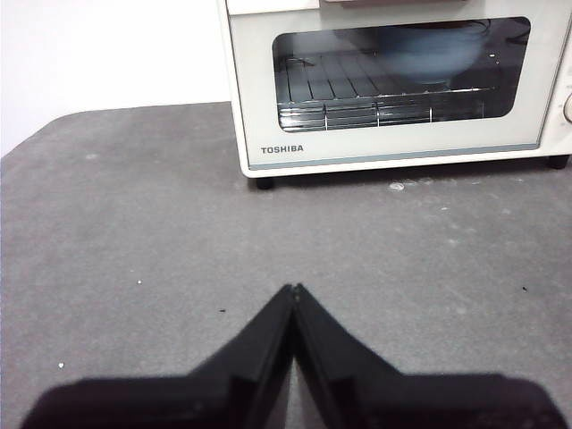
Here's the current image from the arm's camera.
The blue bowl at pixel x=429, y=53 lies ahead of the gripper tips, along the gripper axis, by 0.281 m.
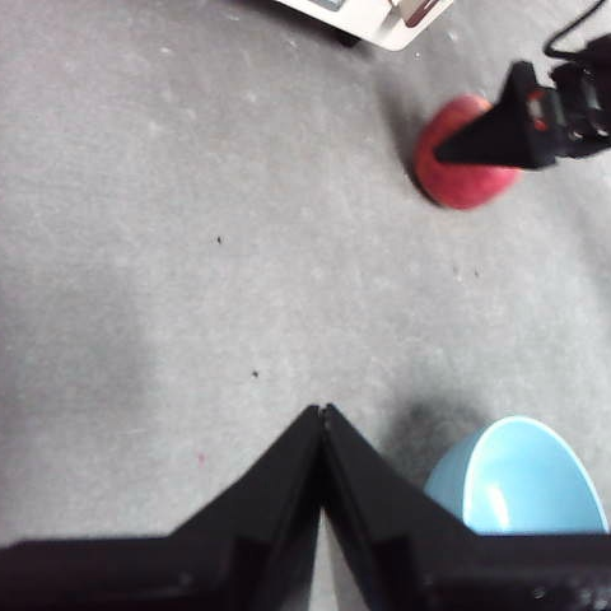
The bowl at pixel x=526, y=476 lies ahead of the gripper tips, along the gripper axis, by 0.186 m.
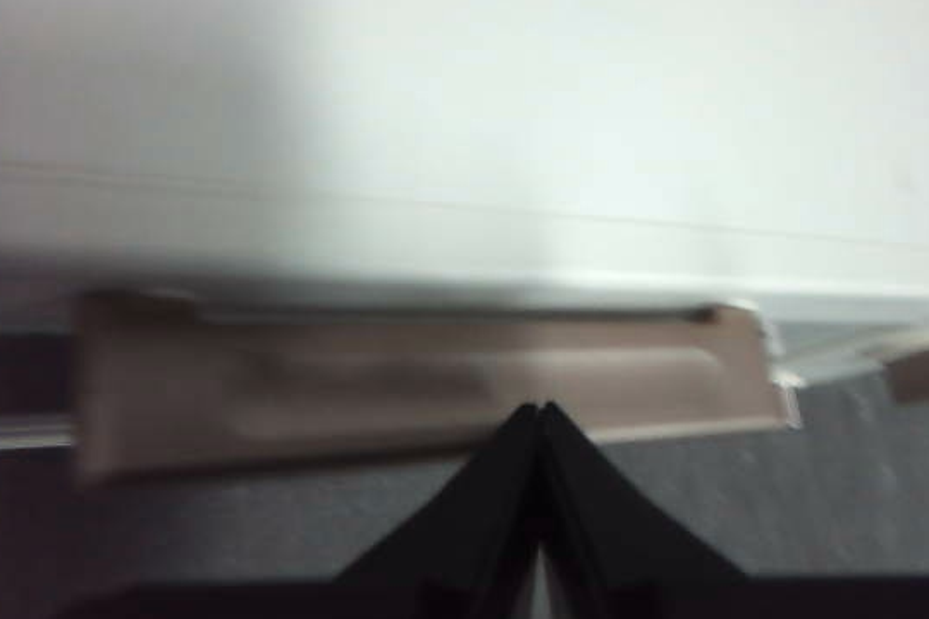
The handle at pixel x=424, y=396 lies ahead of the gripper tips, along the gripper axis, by 0.014 m.
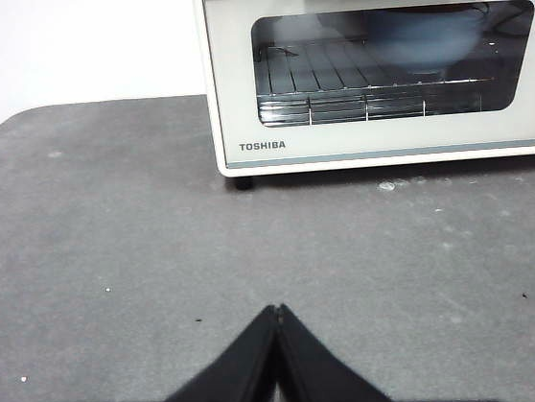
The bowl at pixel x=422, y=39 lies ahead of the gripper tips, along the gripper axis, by 0.278 m.
